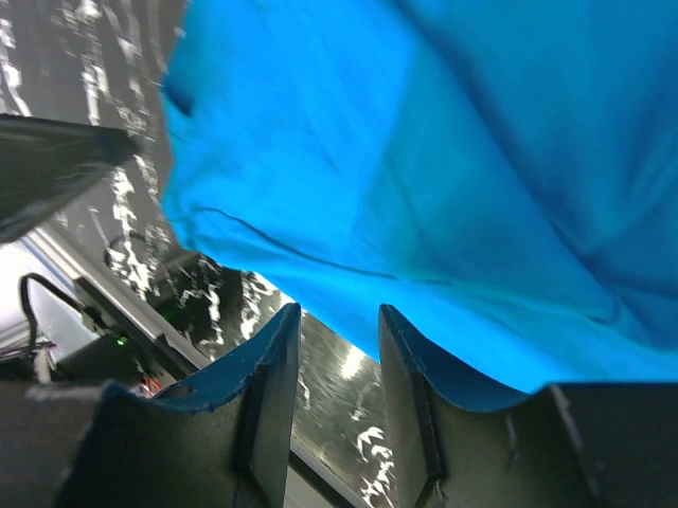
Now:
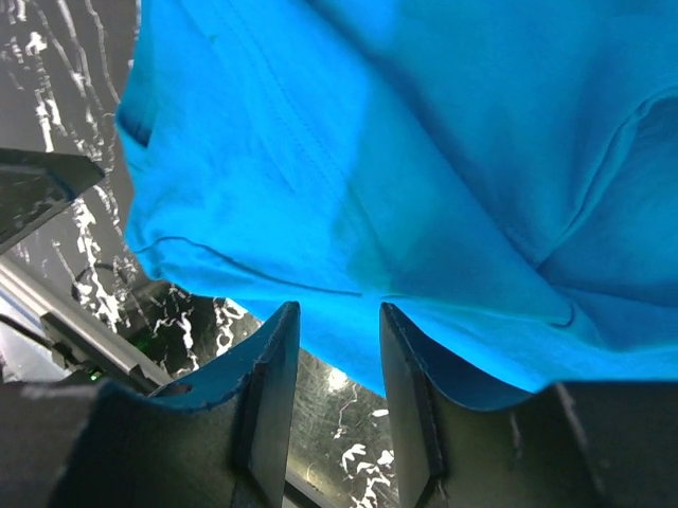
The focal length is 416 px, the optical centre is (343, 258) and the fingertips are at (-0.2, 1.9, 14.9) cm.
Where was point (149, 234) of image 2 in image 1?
[186, 203]
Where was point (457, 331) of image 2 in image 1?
[489, 320]
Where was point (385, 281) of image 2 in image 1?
[421, 265]
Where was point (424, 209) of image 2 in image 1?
[467, 192]
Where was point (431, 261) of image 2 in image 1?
[470, 247]
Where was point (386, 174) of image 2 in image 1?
[430, 154]
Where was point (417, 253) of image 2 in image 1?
[458, 238]
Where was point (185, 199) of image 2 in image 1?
[224, 171]
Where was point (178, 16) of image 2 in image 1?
out of view
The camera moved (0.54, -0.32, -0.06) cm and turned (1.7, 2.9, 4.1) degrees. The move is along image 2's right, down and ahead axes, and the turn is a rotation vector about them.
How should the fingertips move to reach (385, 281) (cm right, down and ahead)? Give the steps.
Match in image 1: (421, 265)
Lens distortion: small
Without the rotation = (421, 265) rotated by (-1.7, -2.9, -4.1) degrees = (400, 272)
Shift in x = 400 − 385 = 15 px
Pixels from centre = 400 − 343 = 57 px
Depth = (focal length × move right − pixels from centre × move ahead) / shift = (416 × 0.54 − 57 × (-0.06)) / 15 = (224.64 − (-3.42)) / 15 = 228.06 / 15 = 15.2 cm
Right of the camera = (x − centre x) × depth / focal length = (385 − 343) × 15.2 / 416 = 1.5 cm
Down from the camera = (y − centre y) × depth / focal length = (281 − 258) × 15.2 / 416 = 0.8 cm
Offset = (right, down, depth) − fingertips = (1.5, 0.8, 15.2) − (-0.2, 1.9, 14.9) = (1.7, -1.1, 0.3) cm
Would closing now pinch that exact spot? maybe
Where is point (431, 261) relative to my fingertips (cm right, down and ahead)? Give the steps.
Match in image 1: (470, 247)
Lens distortion: small
Without the rotation = (470, 247) rotated by (-1.7, -2.9, -4.1) degrees = (447, 251)
Shift in x = 447 − 431 = 16 px
Pixels from centre = 447 − 343 = 104 px
Depth = (focal length × move right − pixels from centre × move ahead) / shift = (416 × 0.54 − 104 × (-0.06)) / 16 = (224.64 − (-6.24)) / 16 = 230.88 / 16 = 14.4 cm
Right of the camera = (x − centre x) × depth / focal length = (431 − 343) × 14.4 / 416 = 3.0 cm
Down from the camera = (y − centre y) × depth / focal length = (261 − 258) × 14.4 / 416 = 0.1 cm
Offset = (right, down, depth) − fingertips = (3.0, 0.1, 14.4) − (-0.2, 1.9, 14.9) = (3.2, -1.8, -0.5) cm
Would closing now pinch that exact spot? maybe
